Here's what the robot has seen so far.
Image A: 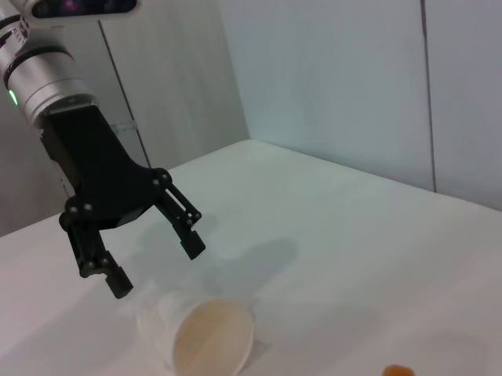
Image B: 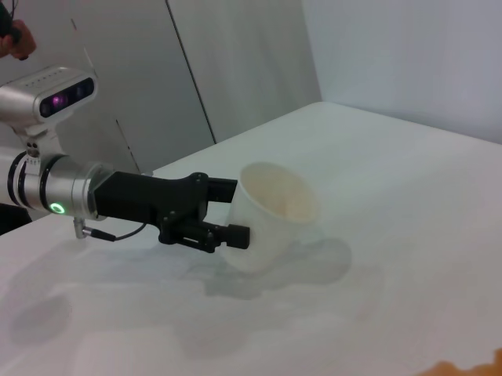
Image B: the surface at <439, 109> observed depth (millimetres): 646
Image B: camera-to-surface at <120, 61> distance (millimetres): 2152
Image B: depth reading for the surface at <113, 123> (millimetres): 2247
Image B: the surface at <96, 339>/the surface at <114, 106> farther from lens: surface at <114, 106>
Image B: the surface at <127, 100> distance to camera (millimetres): 2224
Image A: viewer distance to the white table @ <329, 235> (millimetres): 547
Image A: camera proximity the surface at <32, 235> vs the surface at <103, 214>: surface at <103, 214>
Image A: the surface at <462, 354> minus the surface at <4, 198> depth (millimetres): -1822
